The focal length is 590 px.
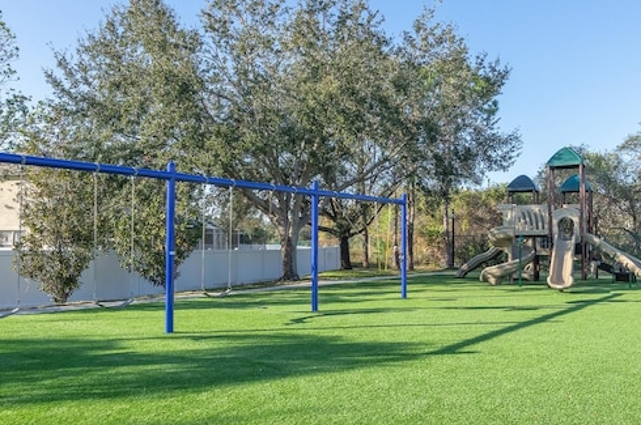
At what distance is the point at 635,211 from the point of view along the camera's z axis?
28.5m

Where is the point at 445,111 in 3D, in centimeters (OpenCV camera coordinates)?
(419, -337, 1992)

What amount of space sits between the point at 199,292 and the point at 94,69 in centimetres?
835

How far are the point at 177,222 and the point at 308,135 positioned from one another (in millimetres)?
5013

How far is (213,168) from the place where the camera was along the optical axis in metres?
17.1

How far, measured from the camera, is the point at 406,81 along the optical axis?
17.9 m

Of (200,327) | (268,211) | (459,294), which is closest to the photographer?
(200,327)

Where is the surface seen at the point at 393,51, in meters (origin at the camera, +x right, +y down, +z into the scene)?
(2.47, -5.47, 20.24)

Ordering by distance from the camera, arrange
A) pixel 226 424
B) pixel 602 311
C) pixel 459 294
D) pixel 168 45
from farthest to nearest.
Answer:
pixel 168 45, pixel 459 294, pixel 602 311, pixel 226 424

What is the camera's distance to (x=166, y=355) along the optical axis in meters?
6.64

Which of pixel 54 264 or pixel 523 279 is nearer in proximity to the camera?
pixel 54 264

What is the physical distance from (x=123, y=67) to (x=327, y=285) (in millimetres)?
9260

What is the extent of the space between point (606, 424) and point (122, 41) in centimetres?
1801

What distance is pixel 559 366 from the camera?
19.6 feet

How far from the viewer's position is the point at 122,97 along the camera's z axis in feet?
60.9

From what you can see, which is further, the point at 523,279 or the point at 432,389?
the point at 523,279

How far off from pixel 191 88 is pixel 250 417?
46.5 feet

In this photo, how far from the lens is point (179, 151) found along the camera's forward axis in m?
17.4

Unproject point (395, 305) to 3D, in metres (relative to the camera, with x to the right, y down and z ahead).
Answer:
(1.54, 1.90, 12.08)

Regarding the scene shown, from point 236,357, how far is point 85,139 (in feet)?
43.8

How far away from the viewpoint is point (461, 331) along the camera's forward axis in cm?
841

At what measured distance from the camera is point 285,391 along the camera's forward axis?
5.01m

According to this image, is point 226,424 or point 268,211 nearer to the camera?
point 226,424
